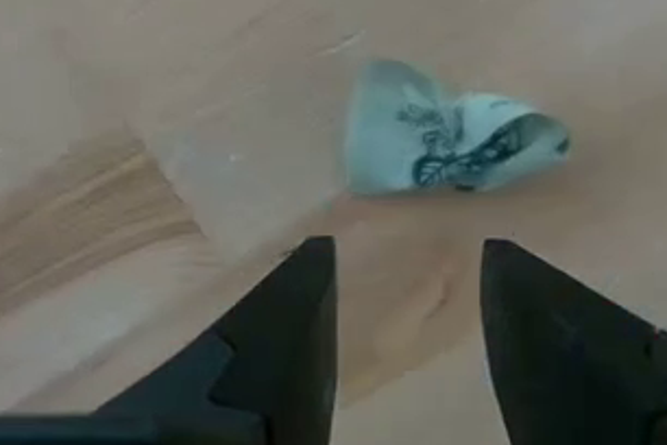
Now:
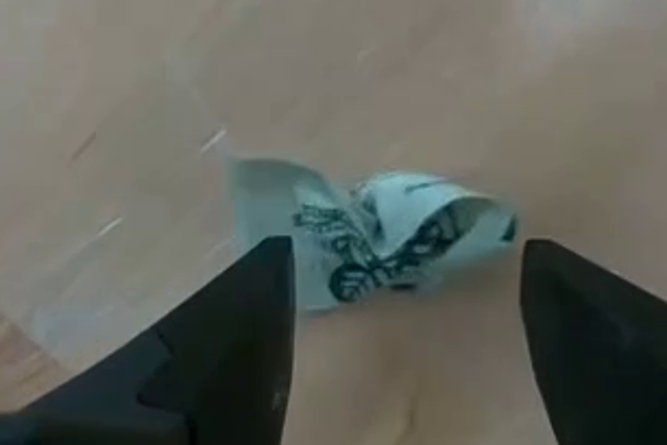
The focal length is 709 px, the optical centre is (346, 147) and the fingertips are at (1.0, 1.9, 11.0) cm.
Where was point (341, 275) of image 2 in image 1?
[423, 164]
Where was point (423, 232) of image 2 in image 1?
[495, 139]
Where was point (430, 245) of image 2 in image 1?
[497, 151]
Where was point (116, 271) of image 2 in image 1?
[246, 129]
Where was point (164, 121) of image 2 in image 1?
[318, 18]
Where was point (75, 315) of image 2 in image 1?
[204, 159]
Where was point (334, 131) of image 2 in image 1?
[447, 49]
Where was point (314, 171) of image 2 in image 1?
[425, 76]
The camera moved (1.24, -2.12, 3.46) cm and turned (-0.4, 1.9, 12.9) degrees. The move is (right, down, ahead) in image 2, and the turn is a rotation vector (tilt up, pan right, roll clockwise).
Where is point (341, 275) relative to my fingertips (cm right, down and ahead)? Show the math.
In image 1: (423, 164)
Lens distortion: small
With the camera's turn undone = (423, 164) rotated by (0.4, -1.9, -12.9) degrees = (401, 144)
Parallax in y = 144 − 275 = -131 px
Pixels from centre = 144 − 147 = -3 px
Depth = (focal length × move down − pixels from centre × move ahead) ÷ parallax = (709 × (-2.12) − (-3) × 3.46) ÷ (-131) = (-1503.08 − (-10.38)) ÷ (-131) = -1492.7 ÷ (-131) = 11.4 cm
Right of the camera = (x − centre x) × depth ÷ focal length = (341 − 346) × 11.4 ÷ 709 = -0.1 cm
Down from the camera = (y − centre y) × depth ÷ focal length = (275 − 147) × 11.4 ÷ 709 = 2.1 cm
From the fingertips = (right, down, depth) − fingertips = (-0.1, 2.1, 11.4) − (1.0, 1.9, 11.0) = (-1.1, 0.2, 0.4) cm
If I closed now, would that point be between the fingertips? yes
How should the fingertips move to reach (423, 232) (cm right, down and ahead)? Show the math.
In image 1: (495, 139)
Lens distortion: small
With the camera's turn undone = (495, 139) rotated by (0.4, -1.9, -12.9) degrees = (465, 104)
Parallax in y = 104 − 232 = -128 px
Pixels from centre = 104 − 147 = -43 px
Depth = (focal length × move down − pixels from centre × move ahead) ÷ parallax = (709 × (-2.12) − (-43) × 3.46) ÷ (-128) = (-1503.08 − (-148.78)) ÷ (-128) = -1354.3 ÷ (-128) = 10.6 cm
Right of the camera = (x − centre x) × depth ÷ focal length = (423 − 346) × 10.6 ÷ 709 = 1.2 cm
Down from the camera = (y − centre y) × depth ÷ focal length = (232 − 147) × 10.6 ÷ 709 = 1.3 cm
From the fingertips = (right, down, depth) − fingertips = (1.2, 1.3, 10.6) − (1.0, 1.9, 11.0) = (0.2, -0.6, -0.4) cm
If I closed now, would that point be between the fingertips? yes
